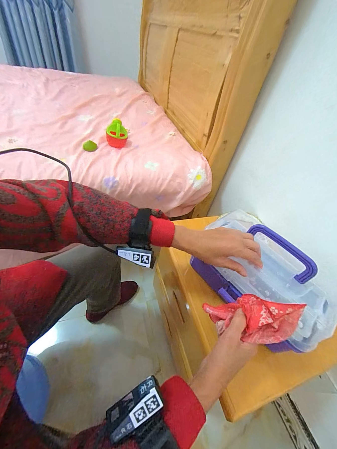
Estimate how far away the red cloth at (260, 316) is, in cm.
29.0
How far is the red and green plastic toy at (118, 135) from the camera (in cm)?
72.9
